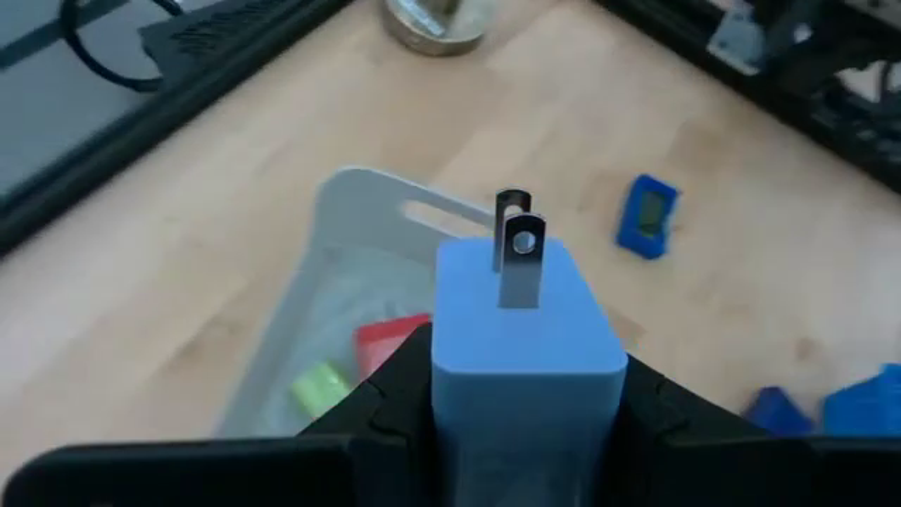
Work out how far the small metal clip at <524, 226> is from the light-blue block at <527, 364>. (Unit: centimetres) Round it. Spell it out.
=> two centimetres
